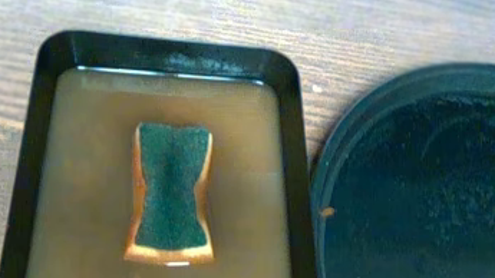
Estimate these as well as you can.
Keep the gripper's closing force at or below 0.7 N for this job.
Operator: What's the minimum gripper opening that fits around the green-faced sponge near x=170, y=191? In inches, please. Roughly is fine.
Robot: 2
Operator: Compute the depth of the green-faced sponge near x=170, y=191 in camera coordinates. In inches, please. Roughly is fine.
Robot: 12
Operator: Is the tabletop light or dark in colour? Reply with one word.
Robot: Light
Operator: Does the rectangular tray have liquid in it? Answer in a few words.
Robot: Yes, brownish liquid.
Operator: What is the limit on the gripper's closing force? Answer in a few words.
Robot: 0.7 N at most
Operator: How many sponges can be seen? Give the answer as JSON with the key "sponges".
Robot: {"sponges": 1}
